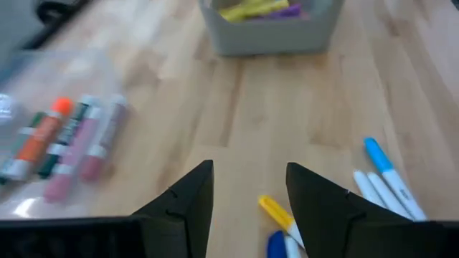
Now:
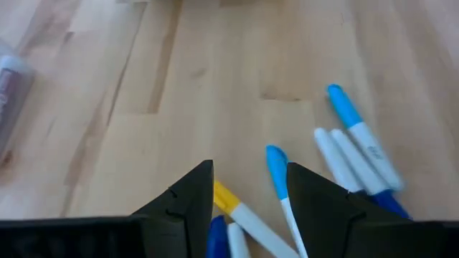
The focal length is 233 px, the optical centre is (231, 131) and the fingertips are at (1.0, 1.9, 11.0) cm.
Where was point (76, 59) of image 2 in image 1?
[163, 101]
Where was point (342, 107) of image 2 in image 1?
[376, 155]
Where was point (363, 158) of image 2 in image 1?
[396, 198]
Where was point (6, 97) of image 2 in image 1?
[115, 125]
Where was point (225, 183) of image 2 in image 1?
[281, 205]
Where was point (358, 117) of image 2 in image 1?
[389, 164]
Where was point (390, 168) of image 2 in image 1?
[418, 208]
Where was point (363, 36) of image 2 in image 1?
[393, 100]
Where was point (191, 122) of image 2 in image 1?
[253, 156]
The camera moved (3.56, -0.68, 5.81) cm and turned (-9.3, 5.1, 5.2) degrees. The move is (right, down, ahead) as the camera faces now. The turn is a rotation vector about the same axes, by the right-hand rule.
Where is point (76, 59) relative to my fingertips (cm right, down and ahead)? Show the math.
Same point in image 1: (163, 101)
Lens distortion: small
With the camera's turn undone = (163, 101) rotated by (9.3, -5.1, -5.2) degrees = (133, 68)
Shift in x = 133 - 76 = 57 px
Pixels from centre = 133 - 231 = -98 px
Depth = (focal length × move right - pixels from centre × move ahead) / shift = (233 × 3.56 - (-98) × 5.81) / 57 = (829.48 - (-569.38)) / 57 = 1398.86 / 57 = 24.5 cm
Right of the camera ≈ -16.5 cm
Down from the camera ≈ -7.7 cm
Offset = (right, down, depth) - fingertips = (-16.5, -7.7, 24.5) - (1.0, 1.9, 11.0) = (-17.5, -9.6, 13.5) cm
If I closed now, would that point be between the fingertips? no
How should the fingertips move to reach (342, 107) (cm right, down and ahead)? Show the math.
Same point in image 1: (376, 155)
Lens distortion: small
With the camera's turn undone = (376, 155) rotated by (9.3, -5.1, -5.2) degrees = (349, 105)
Shift in x = 349 - 342 = 7 px, too small to triangulate
Estimated depth ≈ 17.6 cm
Right of the camera = (x - centre x) × depth / focal length = (342 - 231) × 17.6 / 233 = 8.4 cm
Down from the camera = (y - centre y) × depth / focal length = (107 - 131) × 17.6 / 233 = -1.8 cm
Offset = (right, down, depth) - fingertips = (8.4, -1.8, 17.6) - (1.0, 1.9, 11.0) = (7.4, -3.7, 6.6) cm
If I closed now, would that point be between the fingertips? no
